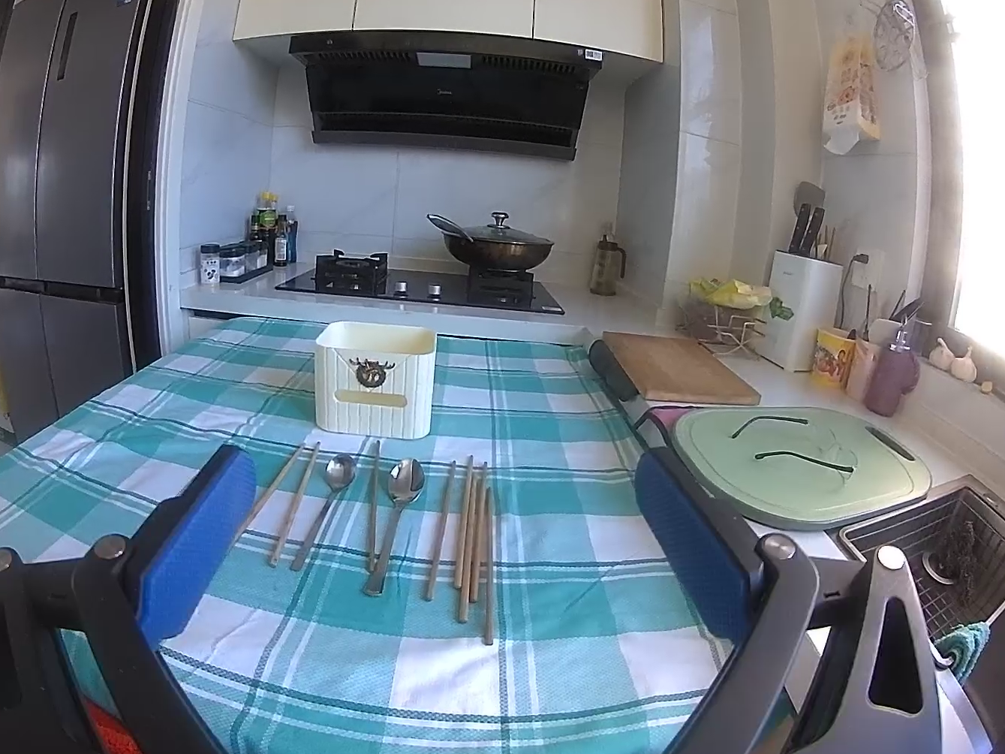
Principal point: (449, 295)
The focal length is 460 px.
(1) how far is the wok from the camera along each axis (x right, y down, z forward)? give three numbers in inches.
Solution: (4.4, -6.4, 46.5)
